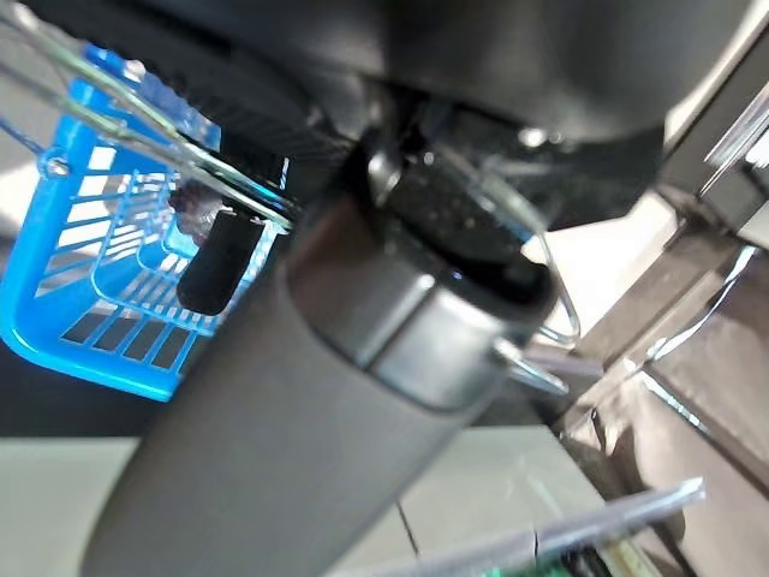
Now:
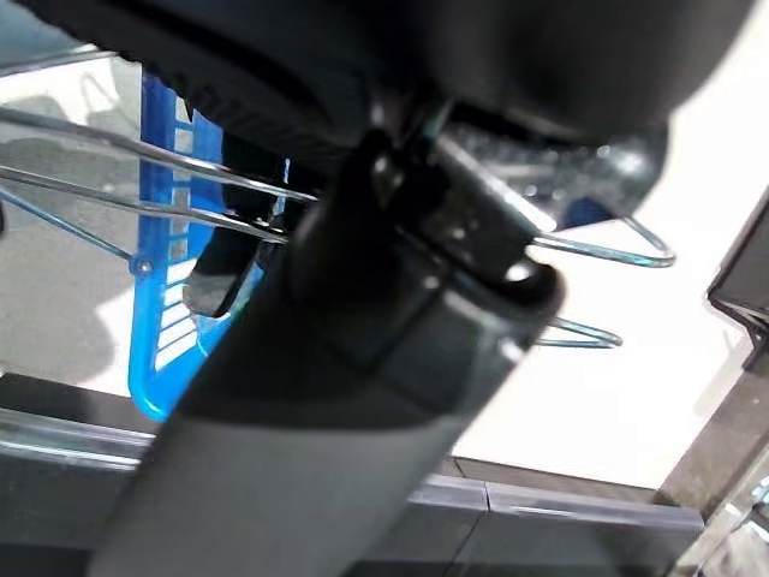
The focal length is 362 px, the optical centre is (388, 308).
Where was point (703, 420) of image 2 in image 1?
[620, 293]
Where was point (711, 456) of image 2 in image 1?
[620, 321]
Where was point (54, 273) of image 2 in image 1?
out of view
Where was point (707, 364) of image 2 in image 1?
[634, 242]
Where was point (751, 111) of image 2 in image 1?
out of view
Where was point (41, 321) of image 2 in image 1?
out of view
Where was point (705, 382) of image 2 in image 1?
[629, 259]
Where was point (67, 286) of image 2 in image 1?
out of view
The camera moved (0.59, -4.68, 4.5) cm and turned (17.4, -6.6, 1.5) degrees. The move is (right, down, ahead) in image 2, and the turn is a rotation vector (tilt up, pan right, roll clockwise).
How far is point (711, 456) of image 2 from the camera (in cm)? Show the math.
Match in image 1: (620, 321)
Lens distortion: small
Corrected for the turn = (620, 321) rotated by (-17.4, 6.6, -1.5) degrees = (703, 435)
Parallax in y = 435 - 456 = -21 px
Pixels from centre = 435 - 308 = 127 px
Depth = (focal length * move down - pixels from centre * move ahead) / parallax = (362 * (-4.68) - 127 * 4.5) / (-21) = (-1694.16 - 571.5) / (-21) = -2265.66 / (-21) = 107.9 cm
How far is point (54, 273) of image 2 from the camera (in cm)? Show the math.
Match in image 1: out of view, so can't triangulate
Depth ~ 49.0 cm
